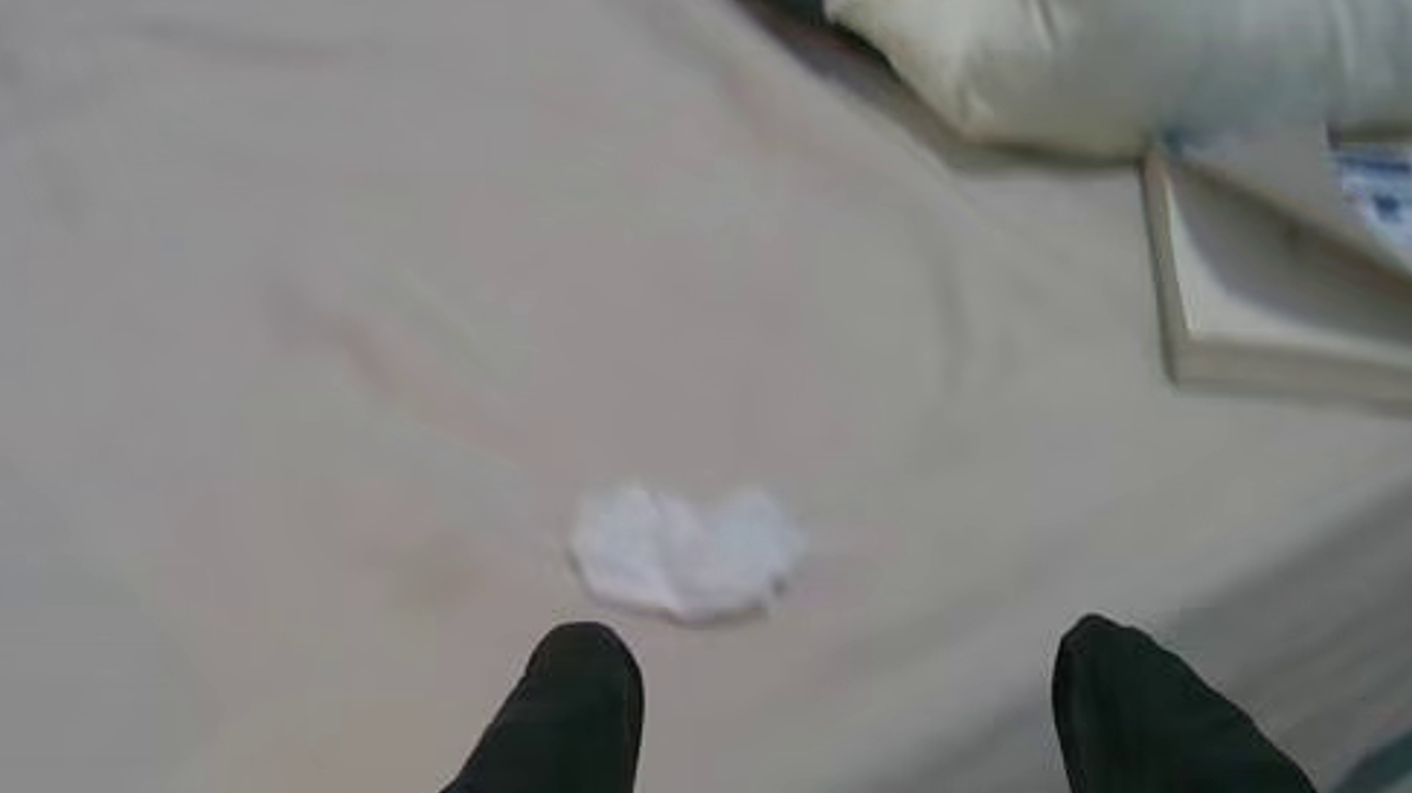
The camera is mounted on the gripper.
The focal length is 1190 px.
The distance from the camera to the tissue is 14.6 inches.
The longest measurement of the tissue is around 2.8 inches.
